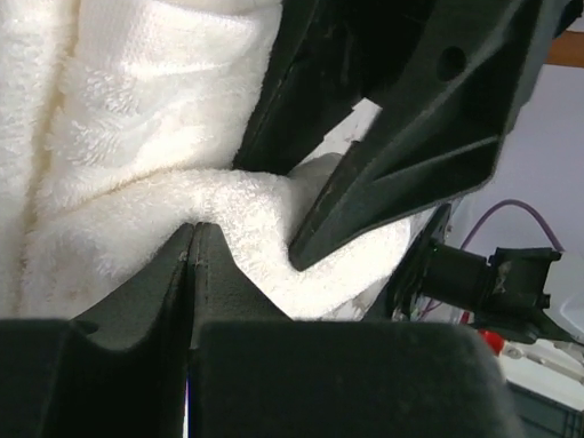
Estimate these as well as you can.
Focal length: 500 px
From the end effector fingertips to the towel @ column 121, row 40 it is 2.5 in.
